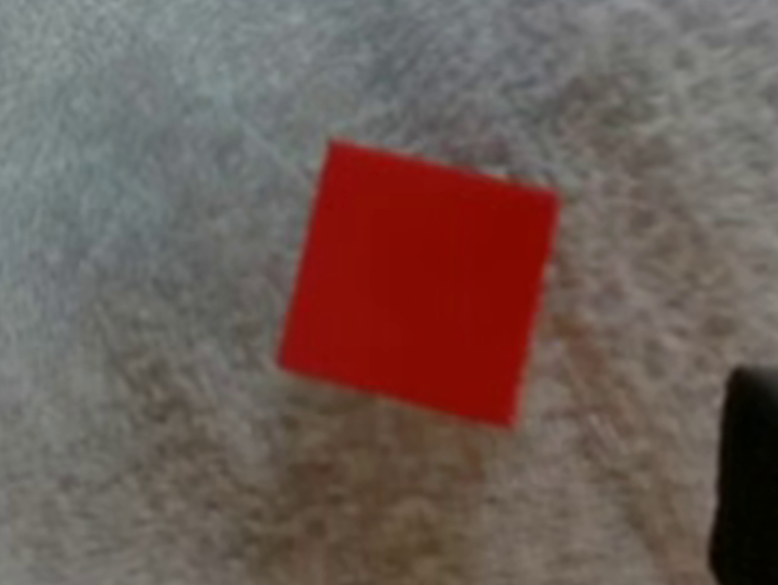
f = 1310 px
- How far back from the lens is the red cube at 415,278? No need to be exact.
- 21 centimetres.
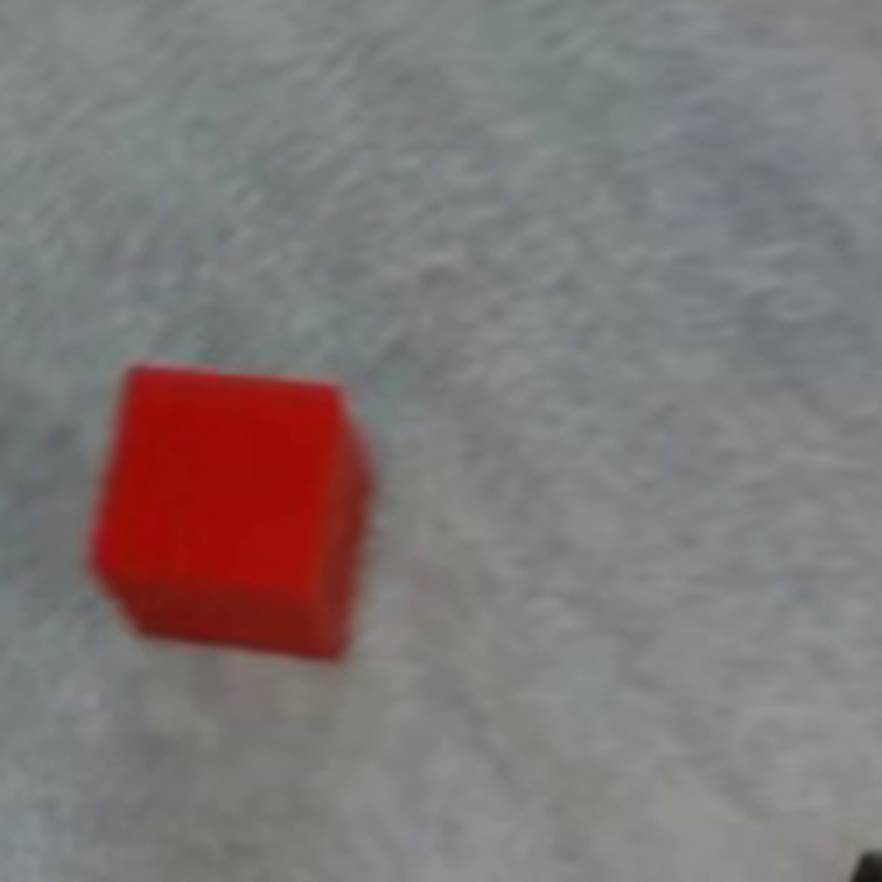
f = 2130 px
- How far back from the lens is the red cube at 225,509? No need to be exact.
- 36 centimetres.
